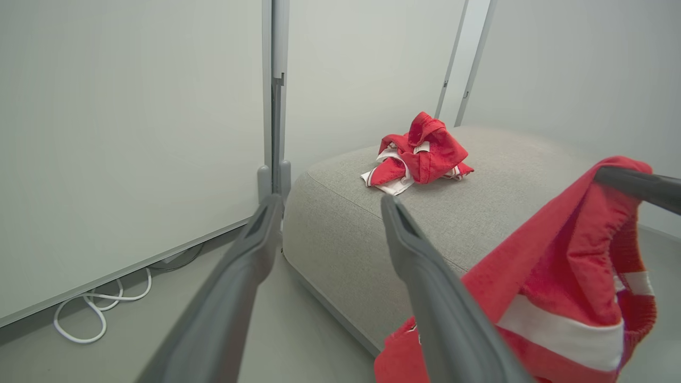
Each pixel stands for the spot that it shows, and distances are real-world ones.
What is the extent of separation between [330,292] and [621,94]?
1.23 meters

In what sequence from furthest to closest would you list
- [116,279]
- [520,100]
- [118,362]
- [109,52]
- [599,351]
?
1. [520,100]
2. [116,279]
3. [118,362]
4. [109,52]
5. [599,351]

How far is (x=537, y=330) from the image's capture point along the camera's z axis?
170 mm

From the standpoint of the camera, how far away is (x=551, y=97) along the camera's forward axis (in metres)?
1.06

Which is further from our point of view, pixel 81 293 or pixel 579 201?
pixel 81 293

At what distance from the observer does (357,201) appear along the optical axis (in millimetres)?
448

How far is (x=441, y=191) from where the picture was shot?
44.8 cm

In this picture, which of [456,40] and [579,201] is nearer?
[579,201]

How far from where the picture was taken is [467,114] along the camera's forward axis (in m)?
1.39

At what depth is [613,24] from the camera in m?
0.85

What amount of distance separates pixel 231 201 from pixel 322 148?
0.36 meters

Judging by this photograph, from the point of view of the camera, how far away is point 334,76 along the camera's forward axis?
0.83 metres

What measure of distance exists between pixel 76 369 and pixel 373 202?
0.64 m

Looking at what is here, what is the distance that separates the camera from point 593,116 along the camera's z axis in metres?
0.96

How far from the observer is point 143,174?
54.0cm

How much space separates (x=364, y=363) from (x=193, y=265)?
51.5 centimetres

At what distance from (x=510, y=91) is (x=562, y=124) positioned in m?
0.26

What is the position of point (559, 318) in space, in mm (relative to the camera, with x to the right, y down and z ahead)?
(138, 85, 158)

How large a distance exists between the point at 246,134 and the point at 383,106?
61.4 centimetres

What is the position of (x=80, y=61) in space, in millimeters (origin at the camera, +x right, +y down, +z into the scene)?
(-434, -204, 403)

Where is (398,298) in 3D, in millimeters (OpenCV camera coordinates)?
(83, 166, 376)

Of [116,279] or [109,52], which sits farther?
[116,279]

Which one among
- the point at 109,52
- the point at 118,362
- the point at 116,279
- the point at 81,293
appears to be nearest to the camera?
the point at 109,52
